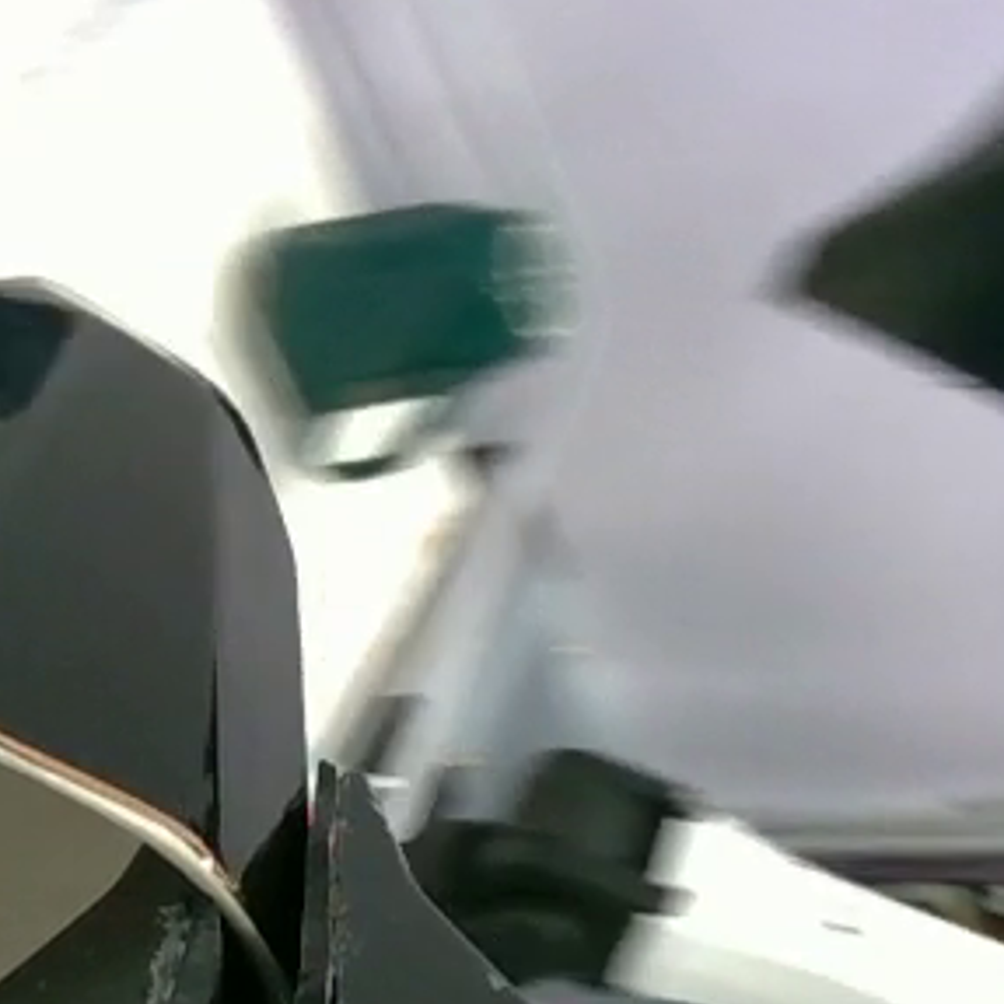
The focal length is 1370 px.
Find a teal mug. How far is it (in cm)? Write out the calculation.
Position in the image: (397, 327)
Edge pixels: (256, 363), (556, 313)
Size in pixels = √((556 − 256)² + (363 − 313)²) = 304 px
Real size ≈ 12.8 cm
Distance from the camera = focal length × real size / size in pixels = 1370 × 12.8 / 304 = 57.7 cm
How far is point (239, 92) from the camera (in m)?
0.607
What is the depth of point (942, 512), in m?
0.726
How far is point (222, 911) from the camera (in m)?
0.097
